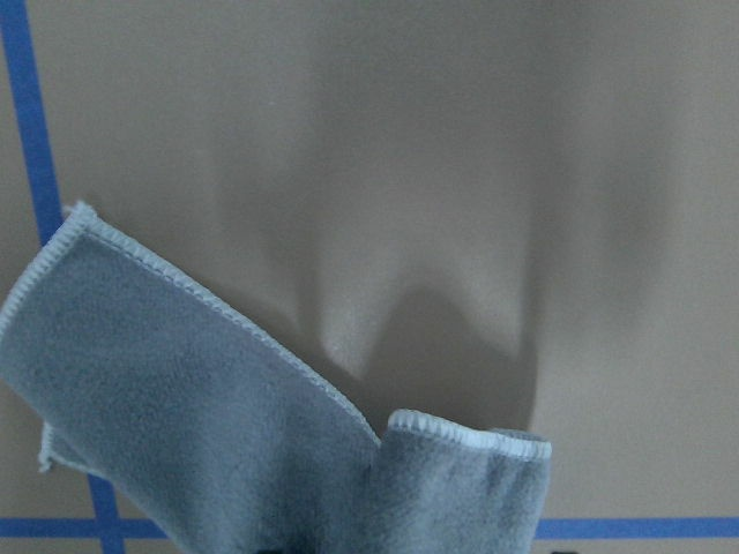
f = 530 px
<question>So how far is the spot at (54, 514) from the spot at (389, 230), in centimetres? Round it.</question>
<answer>20 cm</answer>
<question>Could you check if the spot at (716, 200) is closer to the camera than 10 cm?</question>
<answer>no</answer>
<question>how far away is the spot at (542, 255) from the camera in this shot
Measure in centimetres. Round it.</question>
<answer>20 cm</answer>
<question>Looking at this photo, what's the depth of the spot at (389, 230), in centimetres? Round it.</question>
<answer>20 cm</answer>
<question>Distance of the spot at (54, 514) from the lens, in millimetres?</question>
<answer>237 mm</answer>
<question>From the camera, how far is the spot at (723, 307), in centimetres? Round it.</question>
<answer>20 cm</answer>
